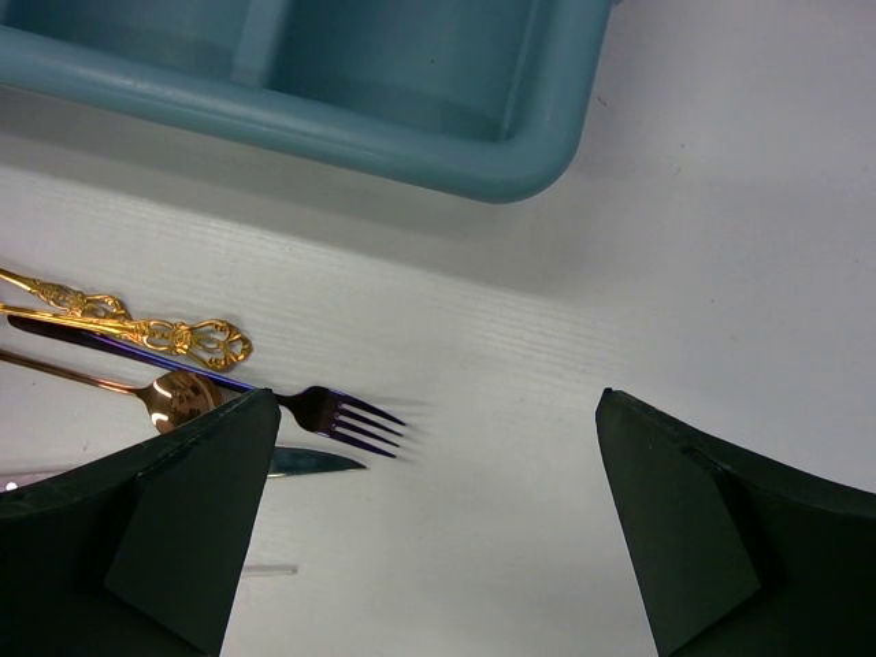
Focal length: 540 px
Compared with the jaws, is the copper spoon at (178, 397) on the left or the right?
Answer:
That's left.
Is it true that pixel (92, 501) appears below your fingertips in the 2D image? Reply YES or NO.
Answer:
YES.
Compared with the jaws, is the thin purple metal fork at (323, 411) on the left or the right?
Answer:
That's left.
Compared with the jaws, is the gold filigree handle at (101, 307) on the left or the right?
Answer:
That's left.
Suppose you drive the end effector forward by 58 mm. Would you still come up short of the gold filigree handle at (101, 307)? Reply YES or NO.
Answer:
YES
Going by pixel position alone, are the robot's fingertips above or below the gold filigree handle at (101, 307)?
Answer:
In the 2D image, the robot's fingertips are below the gold filigree handle at (101, 307).
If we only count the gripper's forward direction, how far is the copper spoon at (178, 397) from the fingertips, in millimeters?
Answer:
The copper spoon at (178, 397) is 65 mm ahead.
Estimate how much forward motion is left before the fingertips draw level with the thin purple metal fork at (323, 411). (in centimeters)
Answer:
6.4 cm from the fingertips.
